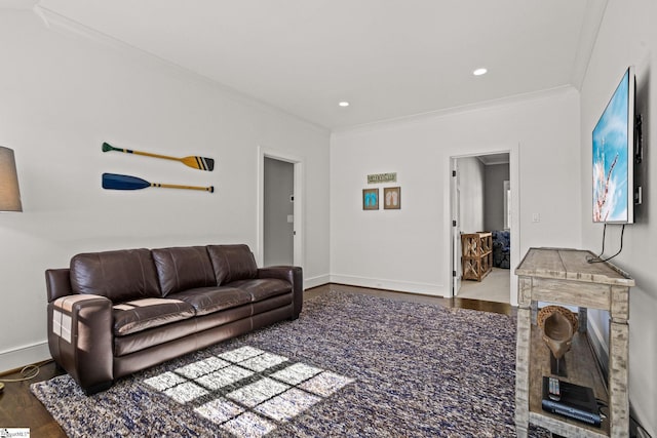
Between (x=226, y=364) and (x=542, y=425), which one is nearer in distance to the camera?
(x=542, y=425)

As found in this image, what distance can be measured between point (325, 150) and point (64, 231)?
4048 millimetres

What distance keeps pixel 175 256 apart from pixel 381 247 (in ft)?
10.7

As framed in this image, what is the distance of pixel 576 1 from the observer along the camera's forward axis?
247cm

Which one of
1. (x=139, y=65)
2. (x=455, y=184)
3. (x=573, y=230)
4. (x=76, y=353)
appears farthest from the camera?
(x=455, y=184)

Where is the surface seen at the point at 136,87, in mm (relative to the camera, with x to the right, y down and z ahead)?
(-1892, -1292, 3316)

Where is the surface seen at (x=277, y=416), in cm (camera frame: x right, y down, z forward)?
(-28, 109, 186)

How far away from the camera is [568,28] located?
2.81 m

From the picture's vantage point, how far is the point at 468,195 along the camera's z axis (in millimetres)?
7195

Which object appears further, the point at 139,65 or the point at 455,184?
the point at 455,184

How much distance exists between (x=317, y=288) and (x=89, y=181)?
3.50 metres

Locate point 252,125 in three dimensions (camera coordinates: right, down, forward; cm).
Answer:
(-103, -126, 454)

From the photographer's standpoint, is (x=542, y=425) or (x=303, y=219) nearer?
(x=542, y=425)

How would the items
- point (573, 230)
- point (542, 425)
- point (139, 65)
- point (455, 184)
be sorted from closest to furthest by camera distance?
1. point (542, 425)
2. point (139, 65)
3. point (573, 230)
4. point (455, 184)

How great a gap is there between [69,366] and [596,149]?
3.99 metres

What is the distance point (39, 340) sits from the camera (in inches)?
105

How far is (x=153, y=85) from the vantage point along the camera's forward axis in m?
3.45

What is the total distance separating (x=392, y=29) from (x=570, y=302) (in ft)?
7.98

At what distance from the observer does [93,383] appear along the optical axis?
2.07 m

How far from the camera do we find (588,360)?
2.07m

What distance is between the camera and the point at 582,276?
1480mm

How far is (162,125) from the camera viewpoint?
3.54 meters

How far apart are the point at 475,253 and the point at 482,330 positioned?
3.22m
